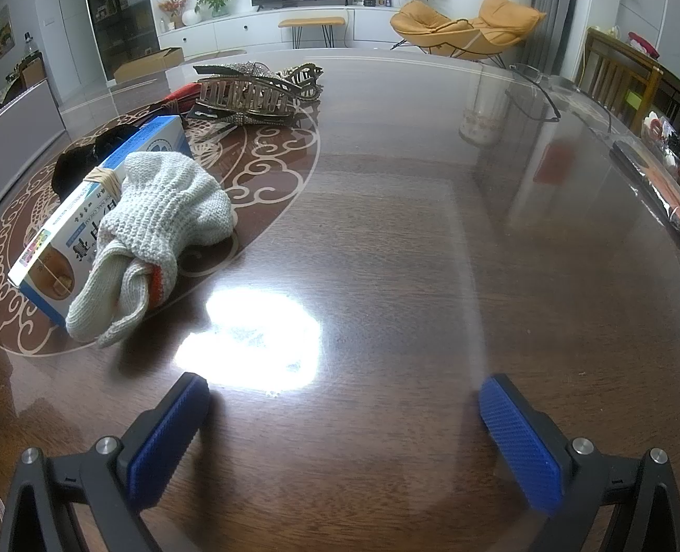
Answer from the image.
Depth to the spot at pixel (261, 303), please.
13.6 cm

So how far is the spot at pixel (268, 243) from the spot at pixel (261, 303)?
3.5 cm

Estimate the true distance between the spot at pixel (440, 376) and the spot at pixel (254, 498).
8.2 cm

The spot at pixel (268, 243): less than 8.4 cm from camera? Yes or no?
no

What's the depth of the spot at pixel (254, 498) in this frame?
8.8 cm

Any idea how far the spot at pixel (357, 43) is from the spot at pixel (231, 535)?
295.7 cm

